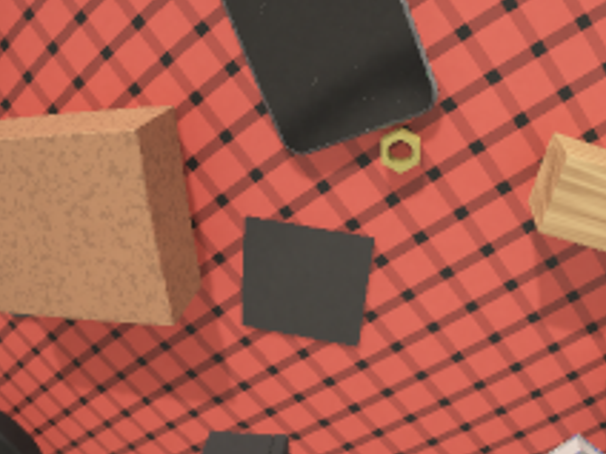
1. how far apart the tile at x=304, y=281 and the nut at x=393, y=161
[centimetres] Use a full sentence.
Going straight from the tile at x=304, y=281 to the nut at x=393, y=161 covers 7.7 cm.
2. In terms of distance from the camera, by what margin does the nut at x=393, y=161 exceed the cube at x=584, y=192? [centimetres] Use a full sentence.
The distance from the camera to the nut at x=393, y=161 exceeds that to the cube at x=584, y=192 by 4.0 cm.
3. What's the distance from my viewpoint to the point at x=310, y=135? [centimetres] Use a full sentence.
The camera is separated from the point at x=310, y=135 by 25.6 cm.
4. What distance is the box at x=78, y=215 from the camera at? [centimetres] Use a full sentence.
Relative to the camera, the box at x=78, y=215 sits at a depth of 26.0 cm.
5. what's the real distance the box at x=78, y=215 to the cube at x=584, y=192
[centimetres] Use a full sentence.
The distance from the box at x=78, y=215 to the cube at x=584, y=192 is 21.4 cm.
6. Estimate depth: the tile at x=304, y=281. [centimetres] Use a full sentence.
In camera coordinates, the tile at x=304, y=281 has a depth of 29.4 cm.
7. Is the point at x=335, y=89 at less than 10 cm from the camera?
no
8. Can you tell how far the point at x=241, y=278 is from the camera? [centimetres] Use a full sentence.
The distance from the camera to the point at x=241, y=278 is 30.3 cm.
